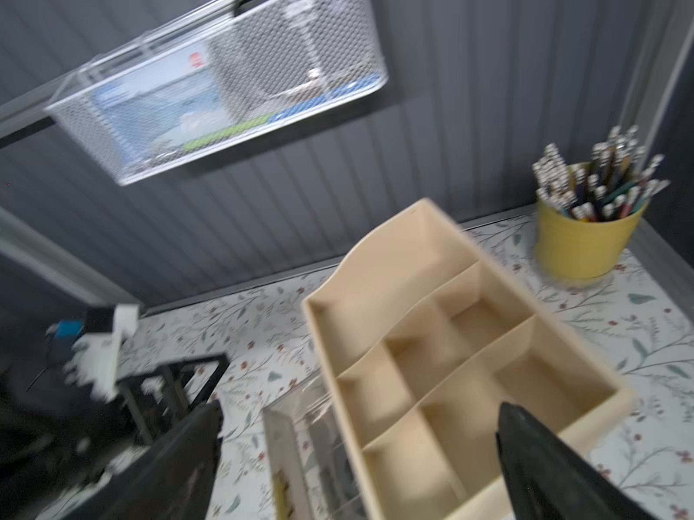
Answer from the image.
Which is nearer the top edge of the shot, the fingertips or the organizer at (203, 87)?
The organizer at (203, 87).
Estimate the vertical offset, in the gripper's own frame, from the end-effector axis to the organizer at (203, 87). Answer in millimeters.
100 millimeters up.
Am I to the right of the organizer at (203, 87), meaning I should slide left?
Yes.
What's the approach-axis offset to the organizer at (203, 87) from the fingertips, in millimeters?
358 millimeters.
